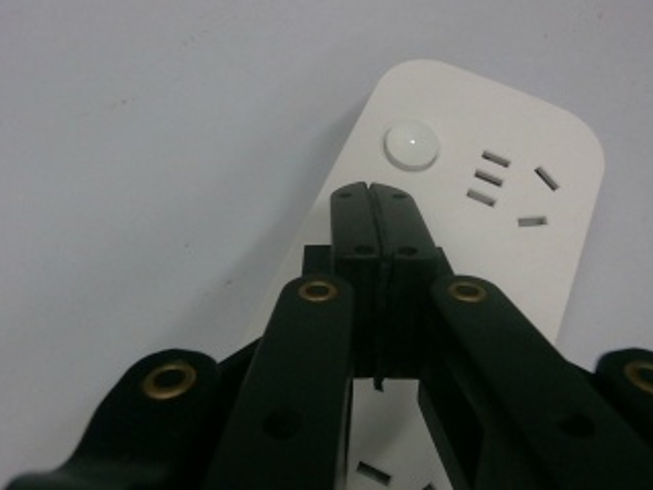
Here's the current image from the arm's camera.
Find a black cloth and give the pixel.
No black cloth in view, so I can't say.
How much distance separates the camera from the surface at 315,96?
164 mm
